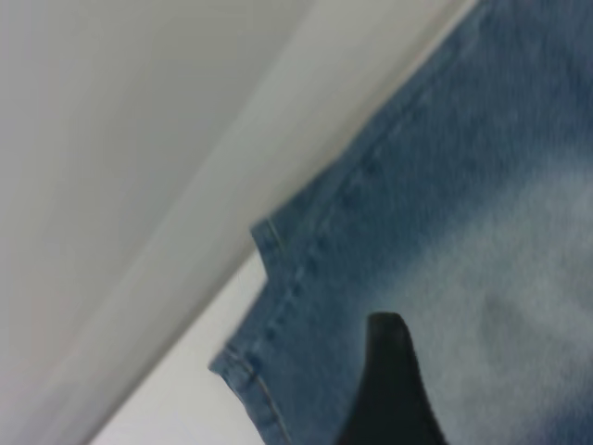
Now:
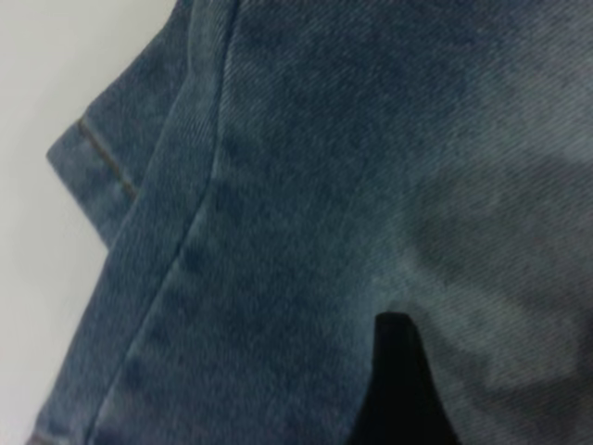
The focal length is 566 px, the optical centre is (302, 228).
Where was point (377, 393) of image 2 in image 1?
on the gripper
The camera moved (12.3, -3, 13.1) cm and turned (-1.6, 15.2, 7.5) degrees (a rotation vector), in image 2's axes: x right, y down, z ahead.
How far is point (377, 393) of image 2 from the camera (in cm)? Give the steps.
Match in image 1: it moves with the camera, so can't triangulate
Depth by eye ≈ 9.4 cm
